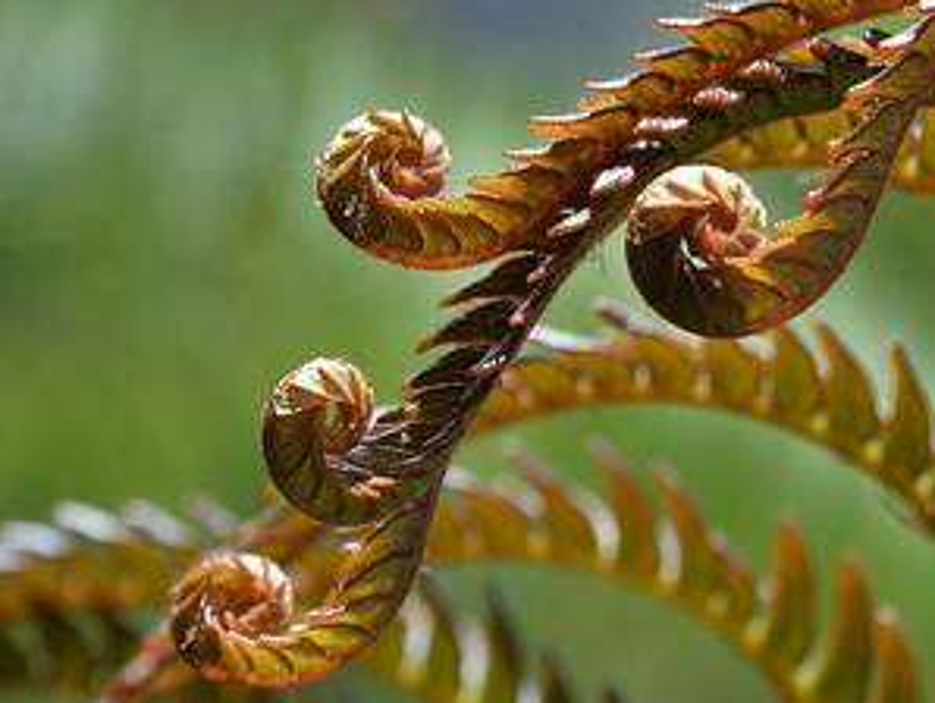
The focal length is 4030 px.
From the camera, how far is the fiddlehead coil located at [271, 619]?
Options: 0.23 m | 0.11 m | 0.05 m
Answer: 0.23 m
